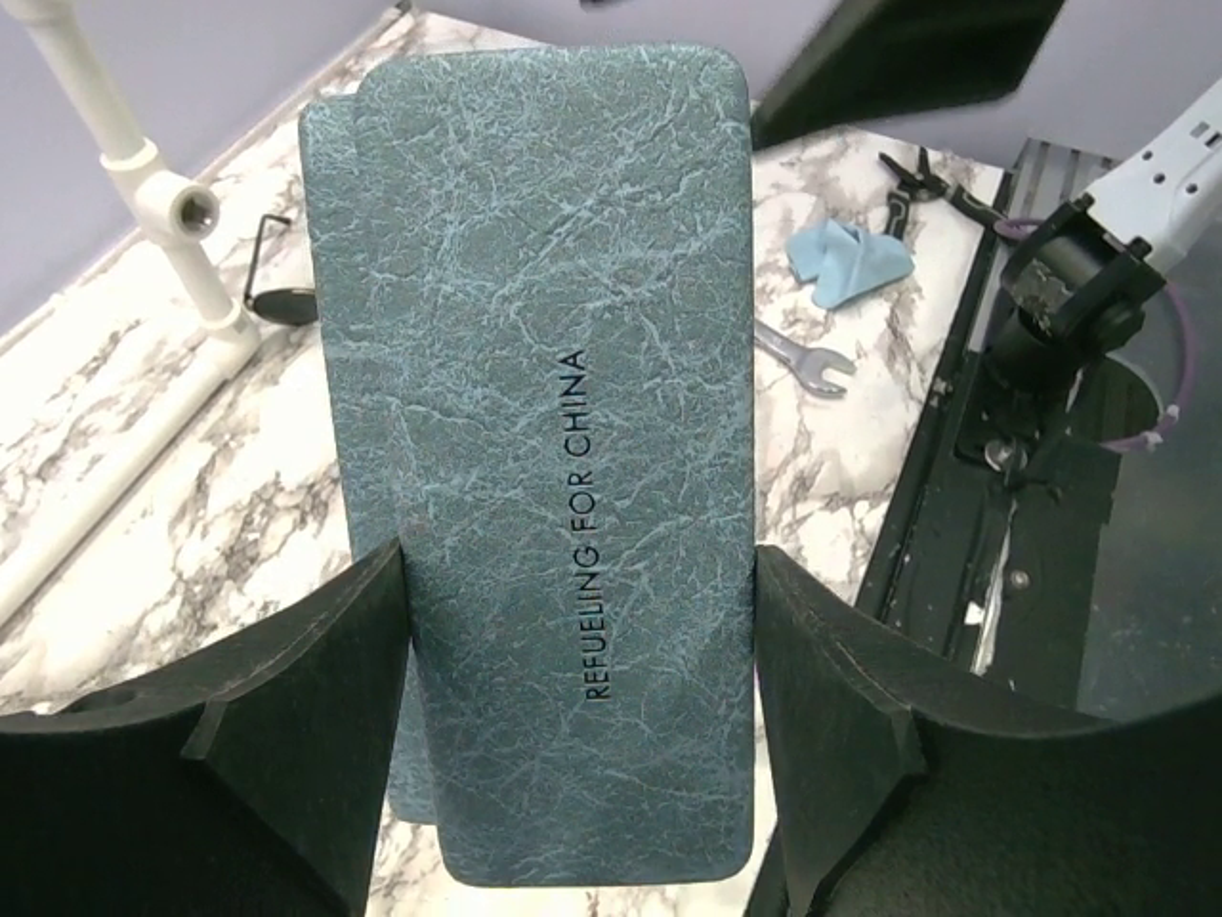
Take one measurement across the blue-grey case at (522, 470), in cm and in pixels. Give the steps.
Physical size ≈ 7.9 cm
Edges: (342, 480), (752, 458)
Size in pixels = sqrt((752 - 342)^2 + (480 - 458)^2) = 411 px
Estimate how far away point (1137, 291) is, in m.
0.47
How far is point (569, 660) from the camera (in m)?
0.14
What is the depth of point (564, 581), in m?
0.14
